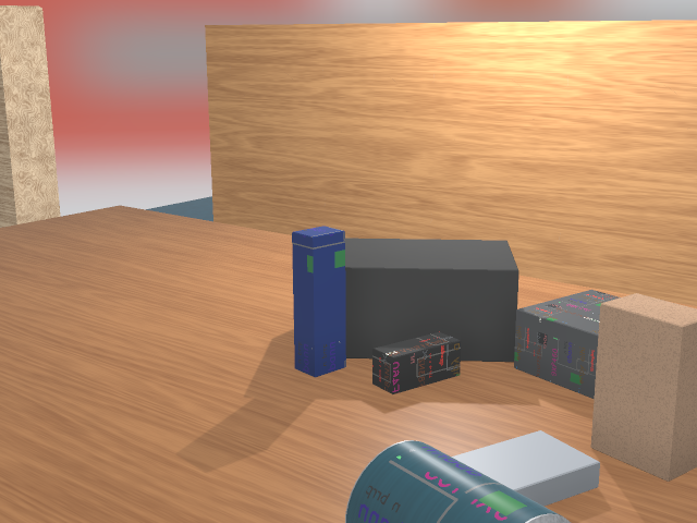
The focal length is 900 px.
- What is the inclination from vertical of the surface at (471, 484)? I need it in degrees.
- 90 deg
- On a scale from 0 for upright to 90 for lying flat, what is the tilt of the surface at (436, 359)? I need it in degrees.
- 0 deg
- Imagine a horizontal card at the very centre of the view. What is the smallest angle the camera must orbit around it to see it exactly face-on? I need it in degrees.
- 76 deg
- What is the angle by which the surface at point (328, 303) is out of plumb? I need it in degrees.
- 0 deg
